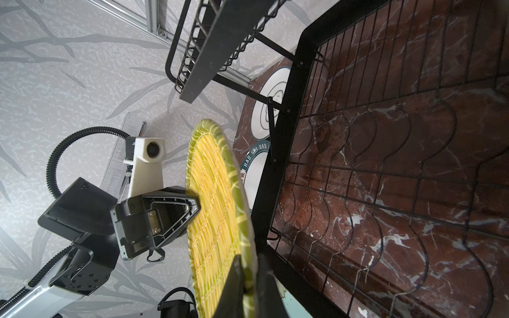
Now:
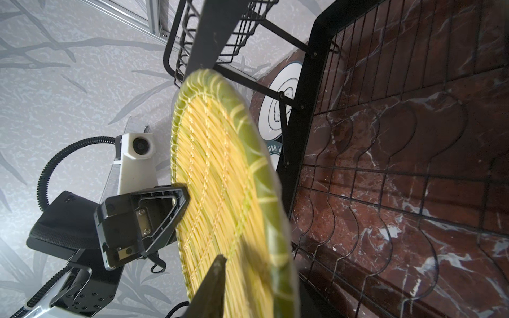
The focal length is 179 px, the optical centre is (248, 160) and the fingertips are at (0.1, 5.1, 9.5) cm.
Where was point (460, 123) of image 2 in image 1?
[407, 131]
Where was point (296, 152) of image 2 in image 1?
[282, 151]
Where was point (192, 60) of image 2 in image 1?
[193, 76]
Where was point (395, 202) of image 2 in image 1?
[359, 195]
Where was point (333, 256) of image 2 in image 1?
[310, 241]
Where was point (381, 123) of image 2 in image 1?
[352, 128]
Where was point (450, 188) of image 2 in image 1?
[399, 183]
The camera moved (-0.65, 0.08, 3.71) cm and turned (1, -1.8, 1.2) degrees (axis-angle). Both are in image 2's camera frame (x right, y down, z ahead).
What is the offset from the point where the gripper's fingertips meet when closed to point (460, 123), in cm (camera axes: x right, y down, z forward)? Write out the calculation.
Match in image 1: (407, 131)
Lens distortion: small
With the camera's turn undone = (407, 131) rotated by (-1, 1.8, -1.2) degrees = (416, 130)
Shift in x = 416 - 460 = -44 px
Pixels from centre = 416 - 248 = 168 px
Depth = (focal length * move right - pixels from centre * move ahead) / shift = (179 * (-0.65) - 168 * 3.71) / (-44) = (-116.35 - 623.28) / (-44) = -739.63 / (-44) = 16.8 cm
Right of the camera: about 20.0 cm
Down from the camera: about -3.2 cm
Offset = (right, down, depth) - fingertips = (20.0, -3.2, 16.8) - (0.1, 5.1, 9.5) = (19.9, -8.3, 7.3) cm
Between the fingers? no
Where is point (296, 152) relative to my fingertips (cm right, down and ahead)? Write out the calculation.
Match in image 1: (282, 151)
Lens distortion: small
With the camera's turn undone = (282, 151) rotated by (-1, 1.8, -1.2) degrees = (288, 153)
Shift in x = 288 - 296 = -8 px, too small to triangulate
Depth: about 31.8 cm
Right of the camera = (x - centre x) * depth / focal length = (296 - 248) * 31.8 / 179 = 8.5 cm
Down from the camera = (y - centre y) * depth / focal length = (152 - 160) * 31.8 / 179 = -1.4 cm
Offset = (right, down, depth) - fingertips = (8.5, -1.4, 31.8) - (0.1, 5.1, 9.5) = (8.4, -6.5, 22.3) cm
Between the fingers? no
